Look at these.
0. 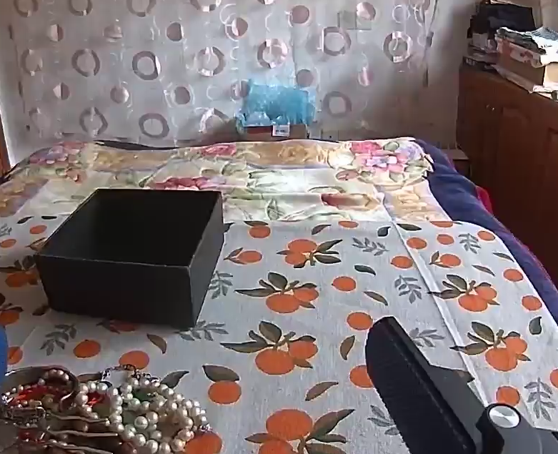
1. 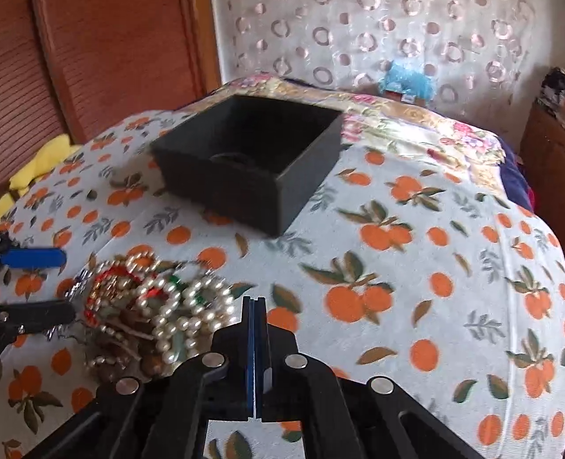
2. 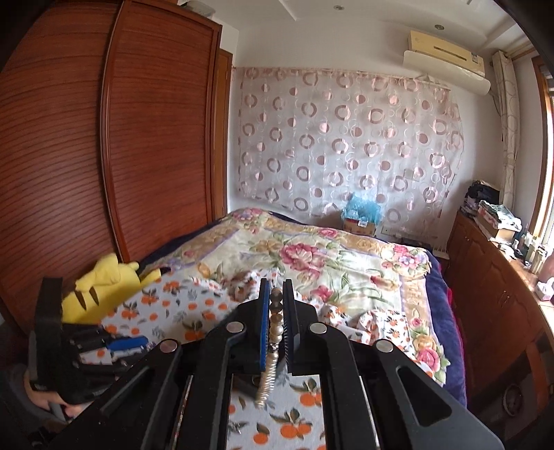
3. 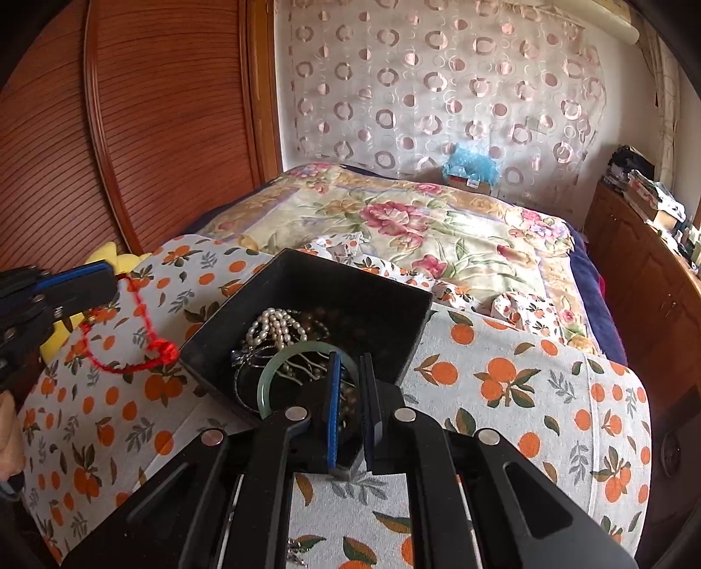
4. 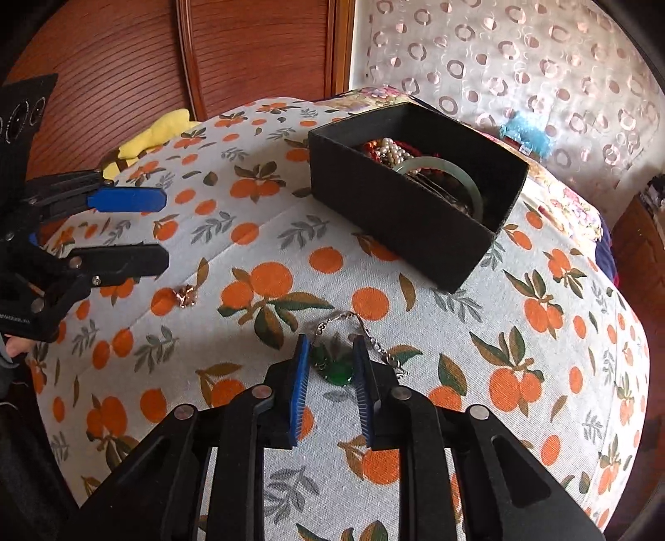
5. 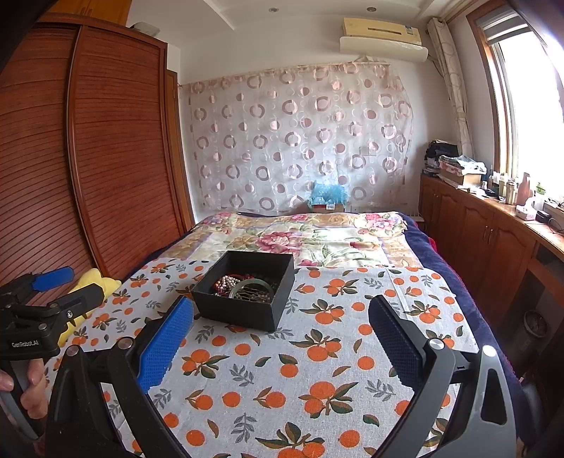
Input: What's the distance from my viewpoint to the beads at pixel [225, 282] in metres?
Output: 0.36 m
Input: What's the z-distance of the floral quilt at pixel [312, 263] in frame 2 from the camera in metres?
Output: 1.11 m
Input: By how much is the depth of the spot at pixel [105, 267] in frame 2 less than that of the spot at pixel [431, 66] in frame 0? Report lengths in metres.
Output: 1.49 m
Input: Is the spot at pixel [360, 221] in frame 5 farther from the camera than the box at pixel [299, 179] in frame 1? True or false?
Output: true
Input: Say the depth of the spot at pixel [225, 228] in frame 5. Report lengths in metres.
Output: 1.41 m
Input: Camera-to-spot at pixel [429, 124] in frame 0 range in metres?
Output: 2.18 m
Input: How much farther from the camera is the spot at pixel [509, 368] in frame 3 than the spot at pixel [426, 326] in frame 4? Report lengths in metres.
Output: 0.06 m
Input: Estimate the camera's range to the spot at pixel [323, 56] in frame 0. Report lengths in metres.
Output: 2.05 m
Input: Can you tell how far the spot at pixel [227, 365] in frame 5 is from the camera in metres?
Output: 0.23 m
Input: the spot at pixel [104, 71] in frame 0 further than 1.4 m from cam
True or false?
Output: true
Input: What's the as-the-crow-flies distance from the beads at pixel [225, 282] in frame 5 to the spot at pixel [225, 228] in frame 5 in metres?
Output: 1.09 m
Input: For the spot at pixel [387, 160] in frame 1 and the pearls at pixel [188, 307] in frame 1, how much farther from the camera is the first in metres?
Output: 0.12 m
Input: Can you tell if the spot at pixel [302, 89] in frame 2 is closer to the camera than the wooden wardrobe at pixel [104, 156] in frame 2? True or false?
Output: false
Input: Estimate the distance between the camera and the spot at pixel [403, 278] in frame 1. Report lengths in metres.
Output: 0.18 m
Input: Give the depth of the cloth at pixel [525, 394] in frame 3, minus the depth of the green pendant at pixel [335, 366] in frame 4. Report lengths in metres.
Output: 0.05 m
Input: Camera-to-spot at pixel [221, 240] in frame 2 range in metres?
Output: 1.17 m
